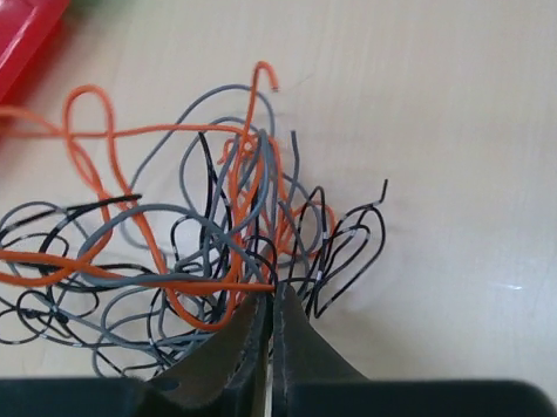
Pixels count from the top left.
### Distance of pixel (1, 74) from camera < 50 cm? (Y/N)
Y

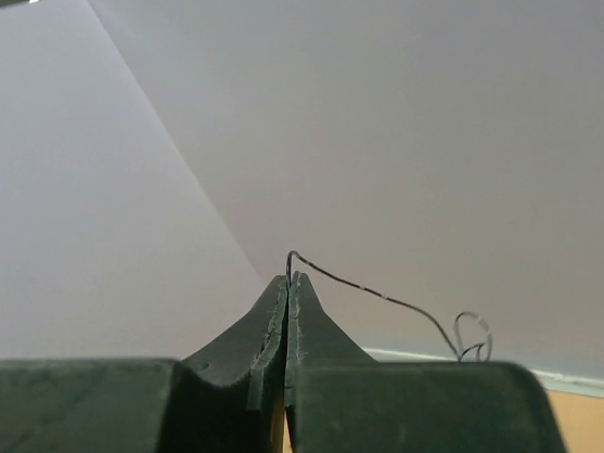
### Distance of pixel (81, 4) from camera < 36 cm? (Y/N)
N

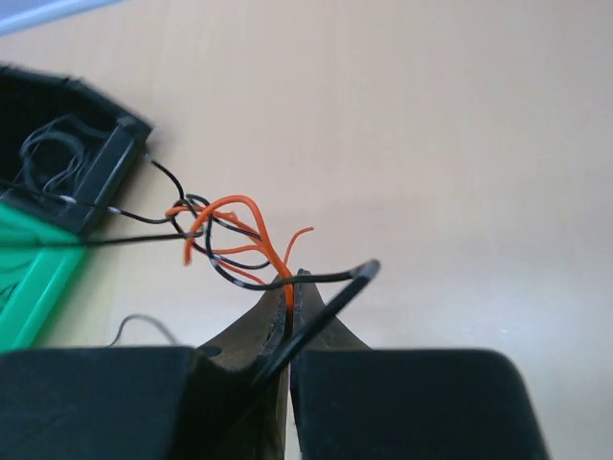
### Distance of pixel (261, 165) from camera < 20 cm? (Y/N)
N

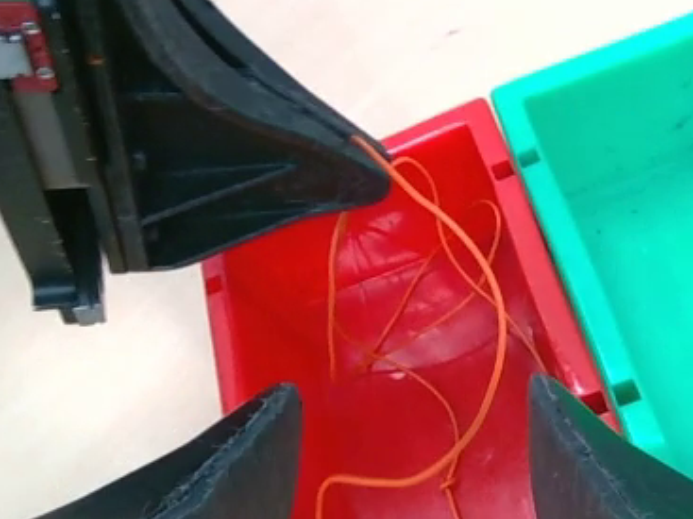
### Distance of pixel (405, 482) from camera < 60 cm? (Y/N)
Y

